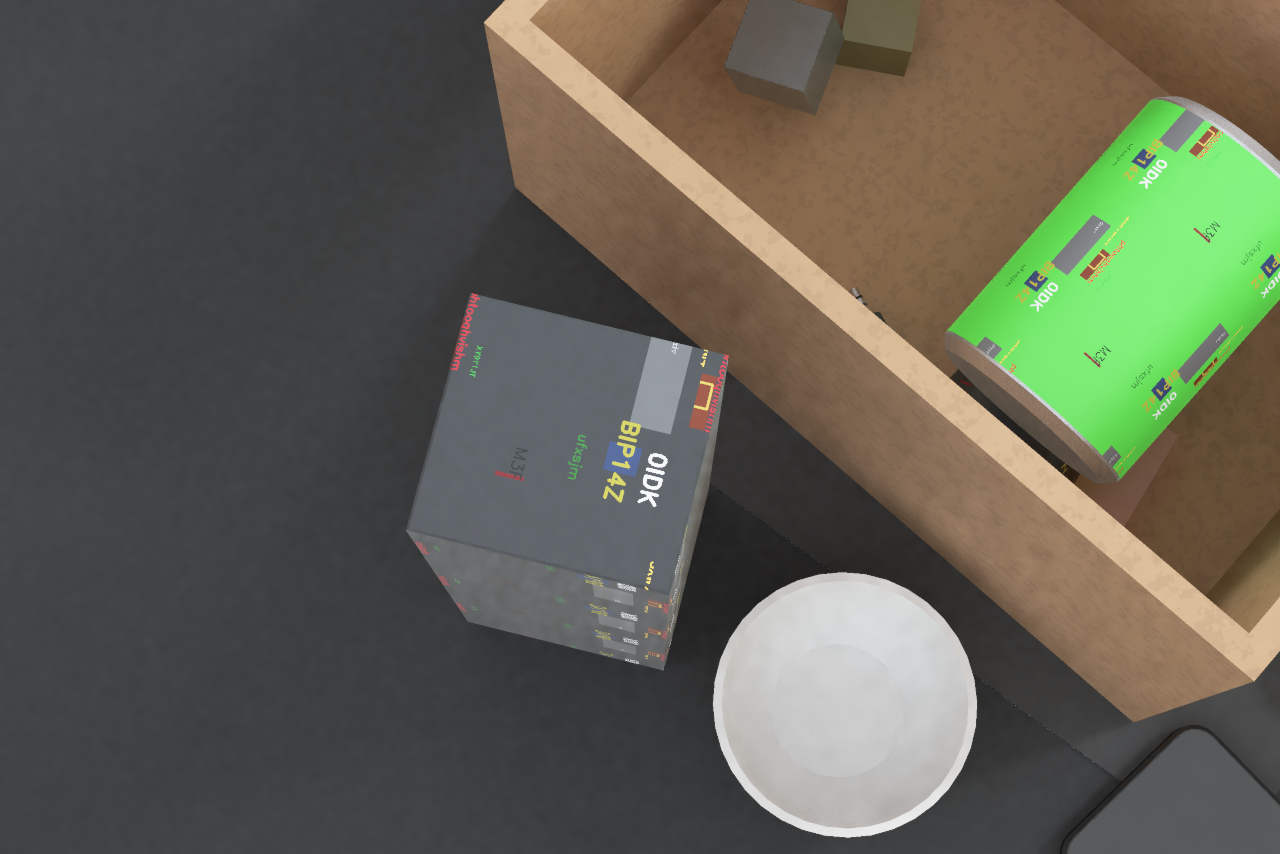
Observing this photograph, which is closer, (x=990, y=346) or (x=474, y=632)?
(x=990, y=346)

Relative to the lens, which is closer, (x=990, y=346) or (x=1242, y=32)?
(x=990, y=346)

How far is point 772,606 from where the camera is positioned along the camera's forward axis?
0.815m

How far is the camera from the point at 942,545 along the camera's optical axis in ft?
2.735

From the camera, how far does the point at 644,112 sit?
0.880m

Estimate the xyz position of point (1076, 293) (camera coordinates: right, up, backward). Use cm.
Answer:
(13.7, 4.2, -73.2)

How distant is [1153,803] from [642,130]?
31.0 centimetres

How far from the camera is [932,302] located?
2.838 ft

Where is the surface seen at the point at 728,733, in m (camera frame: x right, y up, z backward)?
(0.031, -0.106, -0.811)

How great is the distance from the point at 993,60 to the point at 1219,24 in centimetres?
10.1

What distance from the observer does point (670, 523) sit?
0.629 m

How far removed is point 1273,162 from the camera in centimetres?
72.9

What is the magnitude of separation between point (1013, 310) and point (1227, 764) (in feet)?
0.655

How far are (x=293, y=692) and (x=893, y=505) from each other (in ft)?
0.742

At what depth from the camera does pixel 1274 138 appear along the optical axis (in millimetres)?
846

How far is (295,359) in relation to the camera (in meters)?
0.866
